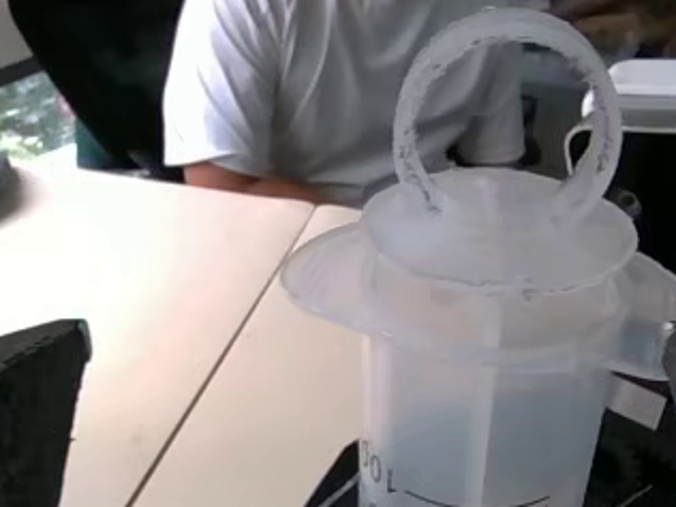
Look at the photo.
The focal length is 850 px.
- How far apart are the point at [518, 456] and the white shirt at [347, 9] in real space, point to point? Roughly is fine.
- roughly 86 cm
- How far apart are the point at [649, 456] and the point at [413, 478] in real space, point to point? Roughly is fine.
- roughly 6 cm
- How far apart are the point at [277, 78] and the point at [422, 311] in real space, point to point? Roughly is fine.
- roughly 86 cm
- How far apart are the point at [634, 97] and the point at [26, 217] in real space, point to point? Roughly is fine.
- roughly 55 cm
